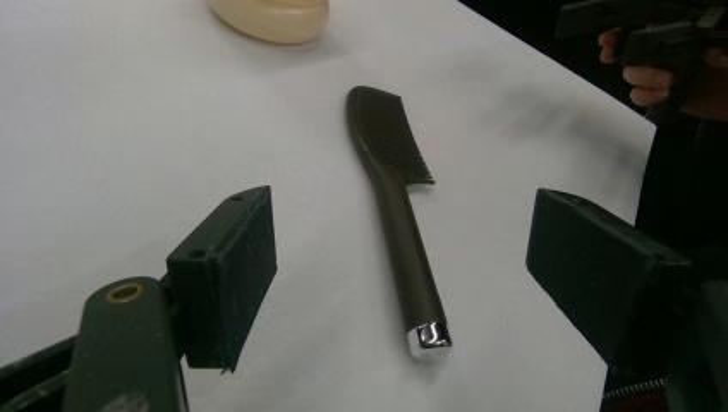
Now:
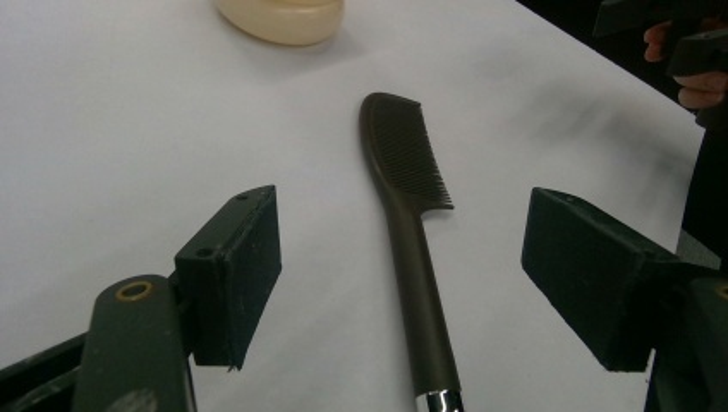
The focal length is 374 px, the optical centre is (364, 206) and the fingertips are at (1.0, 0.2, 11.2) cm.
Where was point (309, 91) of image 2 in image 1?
[299, 84]
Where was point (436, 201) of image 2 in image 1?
[420, 177]
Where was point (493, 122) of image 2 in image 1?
[468, 117]
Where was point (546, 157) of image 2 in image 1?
[519, 149]
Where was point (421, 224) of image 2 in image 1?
[407, 193]
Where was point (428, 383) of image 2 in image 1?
[417, 319]
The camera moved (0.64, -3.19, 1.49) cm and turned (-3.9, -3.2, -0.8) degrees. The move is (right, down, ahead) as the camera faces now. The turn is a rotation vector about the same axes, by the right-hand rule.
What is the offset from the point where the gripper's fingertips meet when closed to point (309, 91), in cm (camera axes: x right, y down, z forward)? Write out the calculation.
In image 1: (299, 84)
Lens distortion: small
With the camera's turn undone = (299, 84) rotated by (3.9, 3.2, 0.8) degrees = (321, 55)
Shift in y = 55 - 91 = -36 px
Pixels from centre = 55 - 206 = -151 px
Depth = (focal length * move down - pixels from centre * move ahead) / shift = (374 * (-3.19) - (-151) * 1.49) / (-36) = (-1193.06 - (-224.99)) / (-36) = -968.07 / (-36) = 26.9 cm
Right of the camera = (x - centre x) * depth / focal length = (309 - 364) * 26.9 / 374 = -4.0 cm
Down from the camera = (y - centre y) * depth / focal length = (91 - 206) * 26.9 / 374 = -8.3 cm
From the fingertips = (right, down, depth) - fingertips = (-4.0, -8.3, 26.9) - (1.0, 0.2, 11.2) = (-5.0, -8.5, 15.7) cm
Between the fingers? no
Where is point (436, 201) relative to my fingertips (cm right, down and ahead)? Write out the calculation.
In image 1: (420, 177)
Lens distortion: small
With the camera's turn undone = (420, 177) rotated by (3.9, 3.2, 0.8) degrees = (443, 152)
Shift in y = 152 - 201 = -49 px
Pixels from centre = 152 - 206 = -54 px
Depth = (focal length * move down - pixels from centre * move ahead) / shift = (374 * (-3.19) - (-54) * 1.49) / (-49) = (-1193.06 - (-80.46)) / (-49) = -1112.6 / (-49) = 22.7 cm
Right of the camera = (x - centre x) * depth / focal length = (436 - 364) * 22.7 / 374 = 4.4 cm
Down from the camera = (y - centre y) * depth / focal length = (201 - 206) * 22.7 / 374 = -0.3 cm
From the fingertips = (right, down, depth) - fingertips = (4.4, -0.3, 22.7) - (1.0, 0.2, 11.2) = (3.4, -0.5, 11.5) cm
Between the fingers? no
